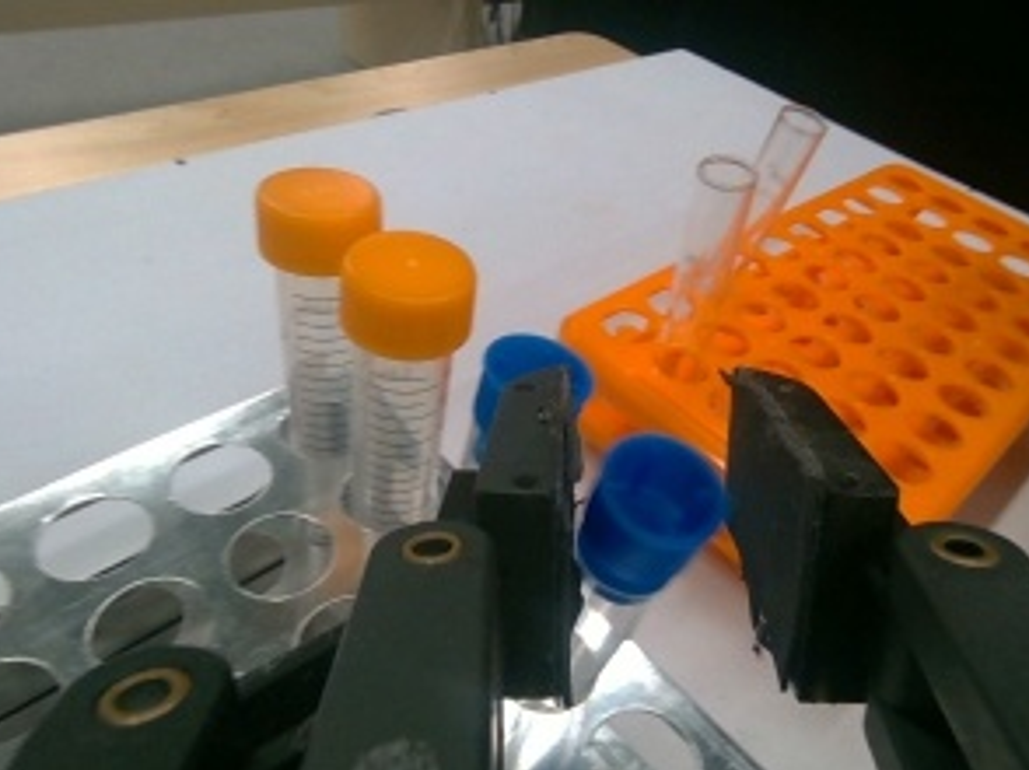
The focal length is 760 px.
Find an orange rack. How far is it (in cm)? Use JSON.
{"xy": [904, 299], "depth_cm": 28.6}
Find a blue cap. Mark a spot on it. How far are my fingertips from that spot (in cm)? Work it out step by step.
Where the fingertips would meet: pixel (641, 433), depth ≈ 11.2 cm
Blue cap: pixel (659, 502), depth ≈ 8.3 cm
Forward = object depth - fingertip depth = 8.3 - 11.2 = -2.9 cm
Right of the fingertips ≈ 0.0 cm
Down from the fingertips ≈ 0.7 cm
Straight-line distance = sqrt(forward^2 + right^2 + down^2) = sqrt((-2.9)^2 + 0.0^2 + 0.7^2) = 3.0 cm
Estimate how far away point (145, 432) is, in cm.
24.5
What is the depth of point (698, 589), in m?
0.24
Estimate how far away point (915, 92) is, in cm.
104.4
